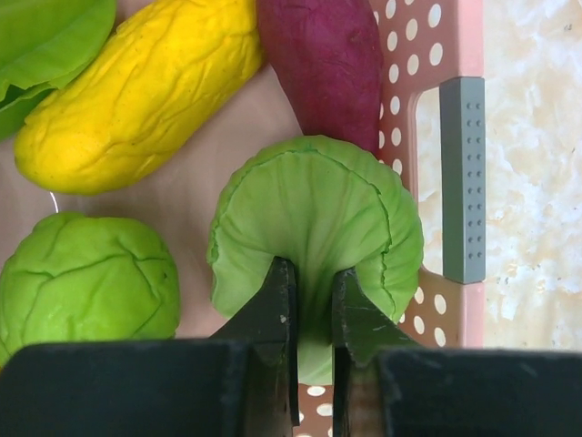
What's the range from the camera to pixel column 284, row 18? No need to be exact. around 152 mm
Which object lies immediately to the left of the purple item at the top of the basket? A yellow, elongated object with a wrinkled surface lies immediately to its left.
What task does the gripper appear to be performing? The gripper appears to be picking up or placing an imitation vegetable at the basket.
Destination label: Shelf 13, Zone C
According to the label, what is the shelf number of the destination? Shelf 13
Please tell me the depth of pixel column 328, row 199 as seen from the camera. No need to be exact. around 132 mm
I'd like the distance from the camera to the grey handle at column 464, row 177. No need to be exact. around 144 mm
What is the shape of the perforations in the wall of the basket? Round or oval
